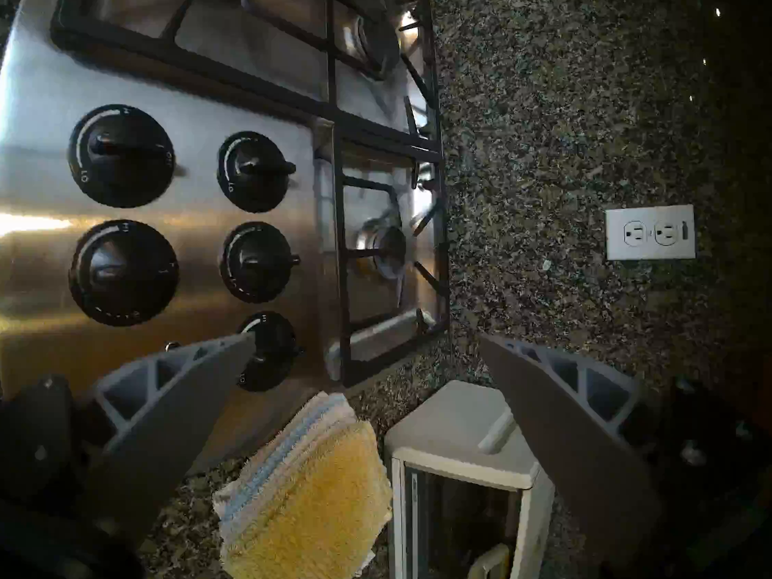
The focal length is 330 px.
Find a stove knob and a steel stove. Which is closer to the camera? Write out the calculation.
Stove knob: pixel (123, 270), depth ≈ 19.6 cm
Steel stove: pixel (215, 156), depth ≈ 25.4 cm
Compare the depths: 19.6 < 25.4
Closer: stove knob
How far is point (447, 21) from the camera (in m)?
0.56
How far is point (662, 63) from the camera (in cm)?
36.1
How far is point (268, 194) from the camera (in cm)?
28.5
